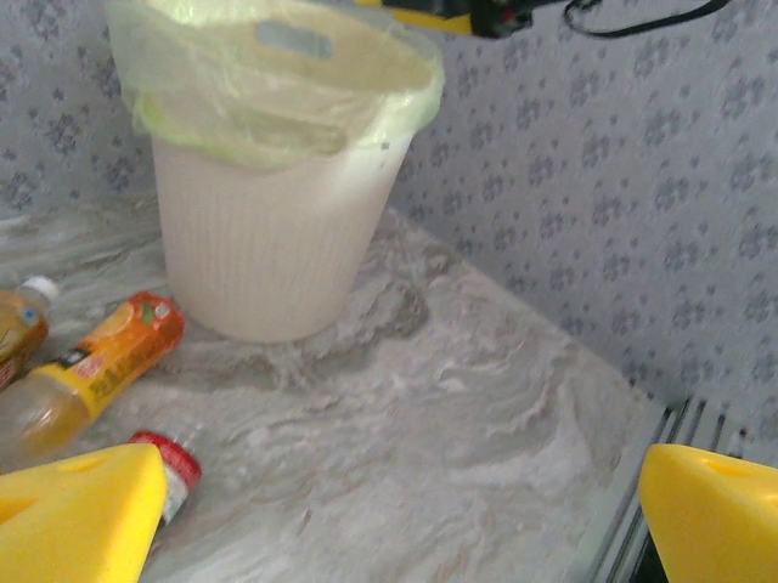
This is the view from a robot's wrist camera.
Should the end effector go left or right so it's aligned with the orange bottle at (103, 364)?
Left, judging by the image.
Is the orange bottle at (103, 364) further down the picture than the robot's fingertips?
No.
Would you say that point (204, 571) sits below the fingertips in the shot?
Yes.
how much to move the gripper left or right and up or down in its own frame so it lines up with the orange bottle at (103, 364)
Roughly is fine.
Shift 25 cm left and 16 cm down.
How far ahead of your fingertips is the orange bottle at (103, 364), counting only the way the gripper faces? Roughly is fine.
26 cm along the approach axis.
